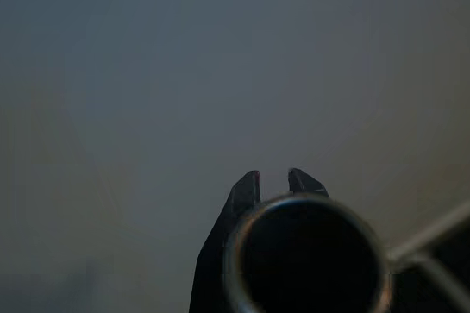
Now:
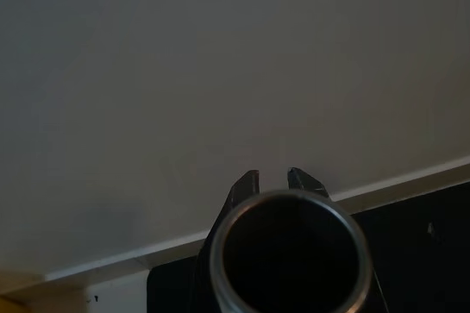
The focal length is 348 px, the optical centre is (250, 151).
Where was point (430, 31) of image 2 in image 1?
hidden
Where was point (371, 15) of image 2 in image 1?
hidden
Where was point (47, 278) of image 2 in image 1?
out of view
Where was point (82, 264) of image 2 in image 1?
out of view
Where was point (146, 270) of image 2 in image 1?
out of view
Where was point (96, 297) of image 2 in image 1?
out of view
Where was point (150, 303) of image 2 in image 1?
out of view
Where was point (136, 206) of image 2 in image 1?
out of view
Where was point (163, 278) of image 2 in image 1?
out of view
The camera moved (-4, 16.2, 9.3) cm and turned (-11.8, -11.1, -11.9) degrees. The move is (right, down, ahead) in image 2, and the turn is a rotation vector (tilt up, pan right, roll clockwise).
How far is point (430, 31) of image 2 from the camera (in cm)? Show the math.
Match in image 1: hidden, so can't triangulate
Estimated depth ≈ 42.2 cm
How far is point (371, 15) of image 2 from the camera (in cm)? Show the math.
Match in image 1: hidden, so can't triangulate
Estimated depth ≈ 38.6 cm
